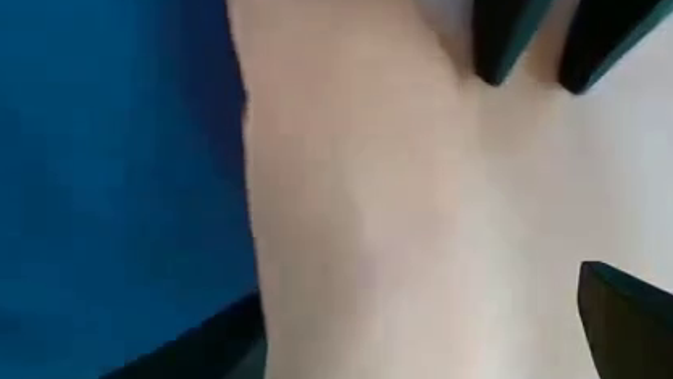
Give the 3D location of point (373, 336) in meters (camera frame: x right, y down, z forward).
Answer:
(0.012, 0.046, 0.165)

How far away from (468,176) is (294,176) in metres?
0.063

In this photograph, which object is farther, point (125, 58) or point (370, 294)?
point (370, 294)

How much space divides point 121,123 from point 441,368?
0.125 metres

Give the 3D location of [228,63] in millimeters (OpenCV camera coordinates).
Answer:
(-27, -32, 140)

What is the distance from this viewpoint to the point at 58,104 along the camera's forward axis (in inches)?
4.92

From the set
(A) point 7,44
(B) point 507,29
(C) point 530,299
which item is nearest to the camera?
(A) point 7,44

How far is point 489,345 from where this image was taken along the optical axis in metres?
0.187

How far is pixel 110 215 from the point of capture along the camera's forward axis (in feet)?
0.429

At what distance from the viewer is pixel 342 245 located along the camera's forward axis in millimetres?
157

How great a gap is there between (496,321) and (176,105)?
0.428 ft

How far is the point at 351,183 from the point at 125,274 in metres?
0.064

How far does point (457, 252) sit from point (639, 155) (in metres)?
0.106

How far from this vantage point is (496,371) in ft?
0.620

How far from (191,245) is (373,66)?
0.238 feet

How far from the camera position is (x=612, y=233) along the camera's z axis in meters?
0.211

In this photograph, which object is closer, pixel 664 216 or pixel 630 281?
pixel 630 281

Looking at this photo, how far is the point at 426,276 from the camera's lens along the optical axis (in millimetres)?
172

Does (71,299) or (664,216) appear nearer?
(71,299)

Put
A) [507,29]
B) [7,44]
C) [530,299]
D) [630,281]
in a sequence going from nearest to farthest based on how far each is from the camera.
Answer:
[630,281] < [7,44] < [507,29] < [530,299]

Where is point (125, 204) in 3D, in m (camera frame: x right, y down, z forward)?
(-0.049, 0.003, 0.132)

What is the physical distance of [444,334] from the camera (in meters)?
0.177

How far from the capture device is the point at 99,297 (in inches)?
5.16
